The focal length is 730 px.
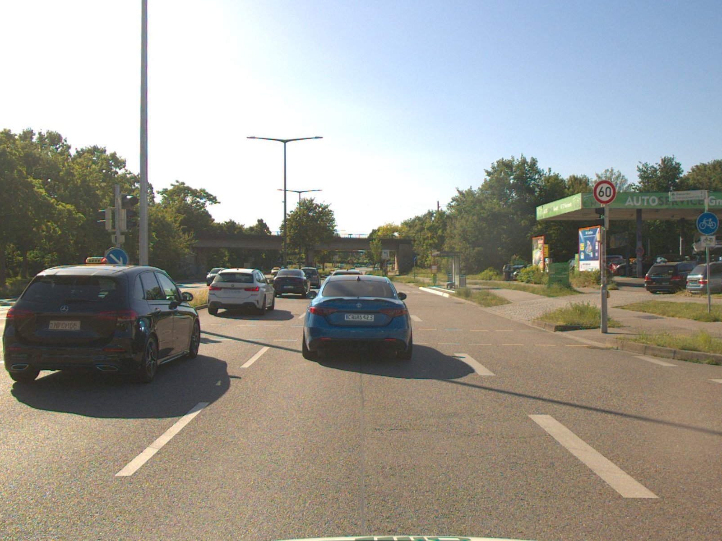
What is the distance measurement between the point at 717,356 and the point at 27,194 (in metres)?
53.1

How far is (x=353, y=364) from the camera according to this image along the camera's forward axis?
1208 centimetres

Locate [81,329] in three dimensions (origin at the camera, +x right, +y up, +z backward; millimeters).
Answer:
(-3180, -641, -8351)

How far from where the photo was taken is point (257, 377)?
34.3 feet

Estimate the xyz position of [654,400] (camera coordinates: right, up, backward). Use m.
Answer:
(3.62, -1.52, -8.90)

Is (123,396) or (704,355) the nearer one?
(123,396)

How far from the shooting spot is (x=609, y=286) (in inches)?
1633

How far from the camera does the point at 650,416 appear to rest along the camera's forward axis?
7793 millimetres

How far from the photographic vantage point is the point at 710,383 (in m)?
10.2

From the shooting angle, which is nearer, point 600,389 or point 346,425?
point 346,425

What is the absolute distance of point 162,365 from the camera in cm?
1021

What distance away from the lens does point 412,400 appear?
8635mm

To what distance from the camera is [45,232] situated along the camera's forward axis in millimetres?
60189

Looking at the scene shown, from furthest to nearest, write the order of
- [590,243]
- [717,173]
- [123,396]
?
[717,173] → [590,243] → [123,396]

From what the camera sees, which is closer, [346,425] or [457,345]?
[346,425]

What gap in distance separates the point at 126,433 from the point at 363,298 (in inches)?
210

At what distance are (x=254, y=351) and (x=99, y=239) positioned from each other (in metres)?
60.2

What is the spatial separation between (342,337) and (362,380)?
106 centimetres

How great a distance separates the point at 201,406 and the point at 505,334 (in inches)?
460

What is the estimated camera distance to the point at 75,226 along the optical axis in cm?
5686

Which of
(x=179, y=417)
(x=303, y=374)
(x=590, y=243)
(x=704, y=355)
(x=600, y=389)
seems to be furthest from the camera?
(x=590, y=243)

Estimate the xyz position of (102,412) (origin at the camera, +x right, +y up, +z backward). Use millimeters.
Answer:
(-2776, -1455, -7879)

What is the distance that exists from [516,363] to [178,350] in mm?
5741
